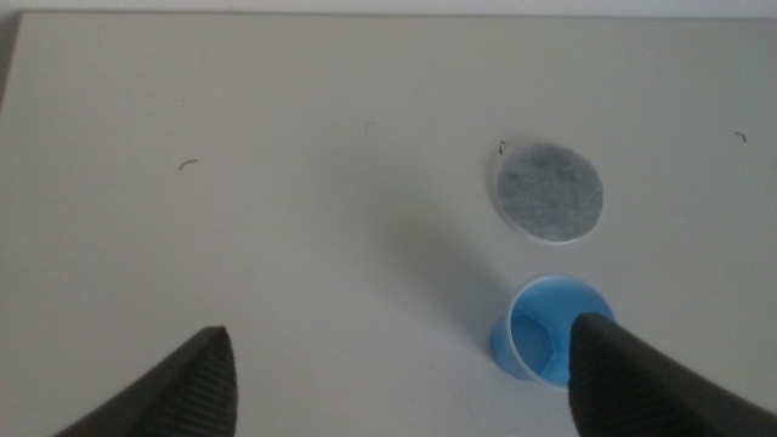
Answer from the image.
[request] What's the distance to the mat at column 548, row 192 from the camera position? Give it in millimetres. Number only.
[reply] 458
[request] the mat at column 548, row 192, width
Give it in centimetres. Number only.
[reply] 8.9
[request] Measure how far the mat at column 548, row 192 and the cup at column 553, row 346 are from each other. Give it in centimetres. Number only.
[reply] 12.9
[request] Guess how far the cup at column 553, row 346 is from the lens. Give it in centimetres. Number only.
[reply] 40.3
